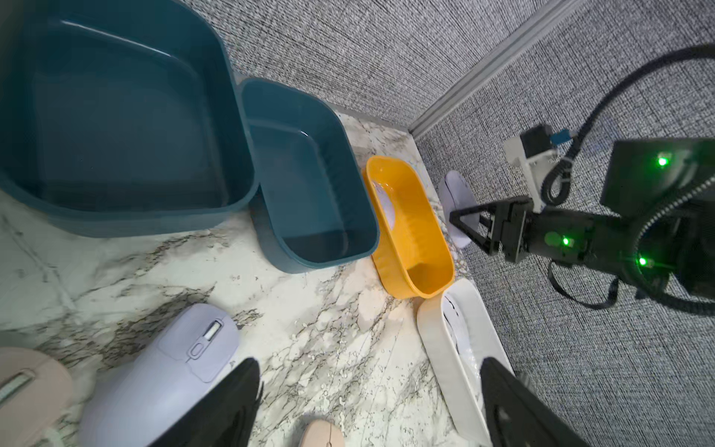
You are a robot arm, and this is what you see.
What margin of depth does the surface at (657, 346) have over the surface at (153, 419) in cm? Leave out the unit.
33.0
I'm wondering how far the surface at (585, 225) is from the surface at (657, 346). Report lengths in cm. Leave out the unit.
51.0
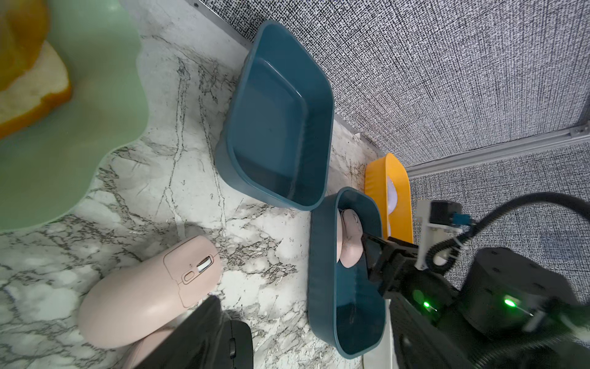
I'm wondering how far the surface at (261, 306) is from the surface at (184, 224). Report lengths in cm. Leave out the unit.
14.0
